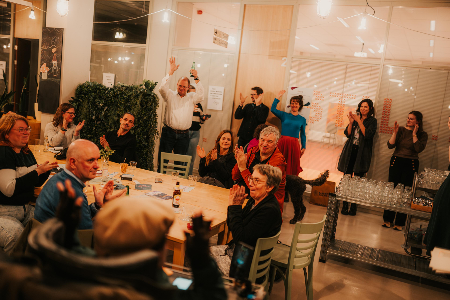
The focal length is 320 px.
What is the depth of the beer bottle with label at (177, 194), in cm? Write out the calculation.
Opposite edges: (177, 181), (175, 207)
Actual size ≈ 23.3 cm
Size in pixels = √((177 − 175)² + (207 − 181)²) = 26 px
Distance = focal length × actual size / size in pixels = 320 × 23.3 / 26 = 286.8 cm
